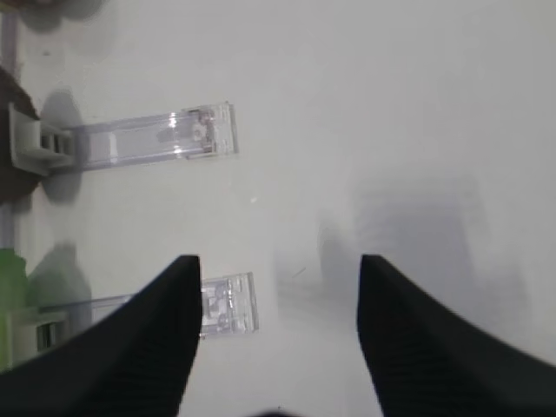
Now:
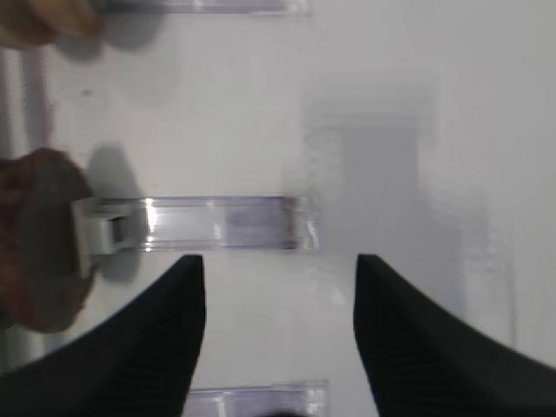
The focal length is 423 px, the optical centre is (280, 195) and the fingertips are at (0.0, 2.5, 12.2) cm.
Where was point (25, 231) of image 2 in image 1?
out of view
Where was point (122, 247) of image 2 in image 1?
[63, 163]
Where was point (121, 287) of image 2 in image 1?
[63, 205]
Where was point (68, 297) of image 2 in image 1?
[8, 180]
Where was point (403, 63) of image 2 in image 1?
out of view
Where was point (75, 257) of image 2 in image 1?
[8, 148]
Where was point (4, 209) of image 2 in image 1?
out of view
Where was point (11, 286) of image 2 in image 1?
out of view
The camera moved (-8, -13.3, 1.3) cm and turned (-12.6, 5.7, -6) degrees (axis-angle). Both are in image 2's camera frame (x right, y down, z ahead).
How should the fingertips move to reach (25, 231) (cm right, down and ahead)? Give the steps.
Same point in image 1: out of view, so can't triangulate
Estimated depth ~ 17.7 cm
Right of the camera ~ -10.5 cm
Down from the camera ~ 1.5 cm
Offset = (right, down, depth) - fingertips = (-10.5, 1.5, 17.7) - (0.0, 2.5, 12.2) = (-10.5, -1.0, 5.5) cm
Is that point where the fingertips would close? no
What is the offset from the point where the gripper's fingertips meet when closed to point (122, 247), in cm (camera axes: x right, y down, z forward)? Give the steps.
Same point in image 1: (63, 163)
Lens distortion: small
Without the rotation = (63, 163) rotated by (12.6, -5.7, 6) degrees = (4, 33)
Parallax in y = 33 - 247 = -214 px
Pixels from centre = 33 - 195 = -162 px
Depth = (focal length * move down - pixels from centre * move ahead) / parallax = (423 * (-13.3) - (-162) * 1.3) / (-214) = (-5625.9 - (-210.6)) / (-214) = -5415.3 / (-214) = 25.3 cm
Right of the camera = (x - centre x) * depth / focal length = (122 - 280) * 25.3 / 423 = -9.5 cm
Down from the camera = (y - centre y) * depth / focal length = (247 - 195) * 25.3 / 423 = 3.1 cm
Offset = (right, down, depth) - fingertips = (-9.5, 3.1, 25.3) - (0.0, 2.5, 12.2) = (-9.5, 0.6, 13.1) cm
Is that point where the fingertips would close? no
